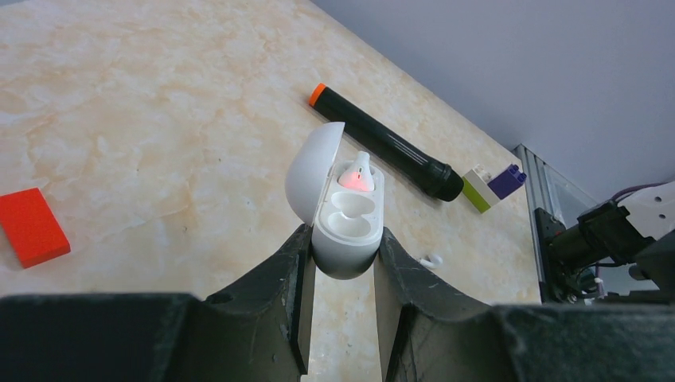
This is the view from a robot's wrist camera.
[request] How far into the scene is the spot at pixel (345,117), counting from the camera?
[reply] The spot at pixel (345,117) sits about 46.3 centimeters away.
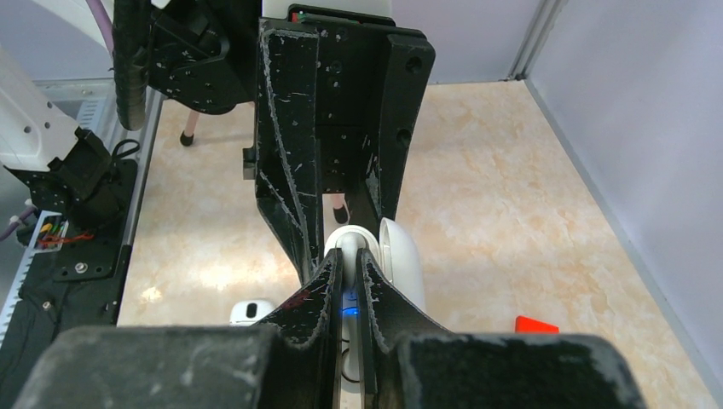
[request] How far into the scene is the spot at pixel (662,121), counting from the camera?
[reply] The spot at pixel (662,121) sits about 50.3 centimeters away.
